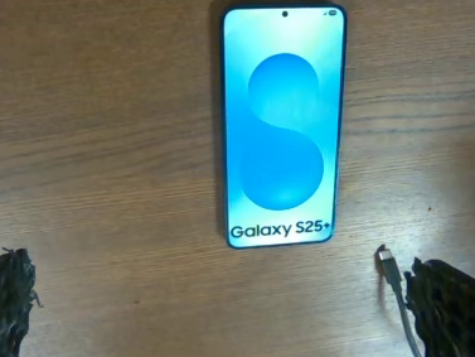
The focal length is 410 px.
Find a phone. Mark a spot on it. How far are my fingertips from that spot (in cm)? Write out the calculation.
Where the fingertips would meet: at (225, 278), depth ≈ 9.5 cm
Phone: at (284, 42), depth ≈ 24.3 cm
Ahead = object depth - fingertip depth = 24.3 - 9.5 = 14.8 cm
Right of the fingertips ≈ 3.3 cm
Down from the fingertips ≈ -8.8 cm
Total distance = sqrt(ahead^2 + right^2 + down^2) = sqrt(14.8^2 + 3.3^2 + (-8.8)^2) = 17.5 cm
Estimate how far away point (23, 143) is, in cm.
24.9
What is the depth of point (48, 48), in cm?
23.7
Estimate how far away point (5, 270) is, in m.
0.085
